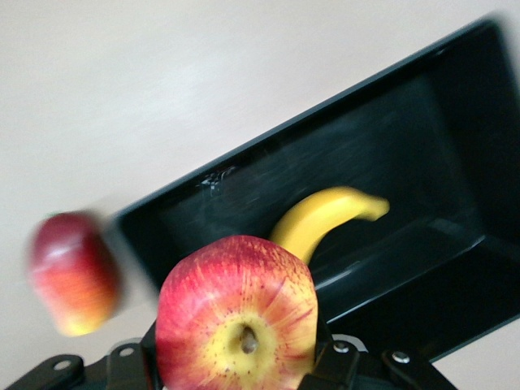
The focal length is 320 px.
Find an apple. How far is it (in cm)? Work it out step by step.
Pixel: (237, 313)
Edges: (158, 312), (317, 312)
Apparent size = 317 - 158 = 159 px
True size: about 6.1 cm
Depth = focal length * true size / apparent size = 320 * 6.1 / 159 = 12.3 cm
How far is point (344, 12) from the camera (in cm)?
30.3
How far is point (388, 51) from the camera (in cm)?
31.3
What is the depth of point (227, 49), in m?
0.30
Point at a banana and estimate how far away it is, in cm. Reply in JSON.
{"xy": [333, 206], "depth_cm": 30.5}
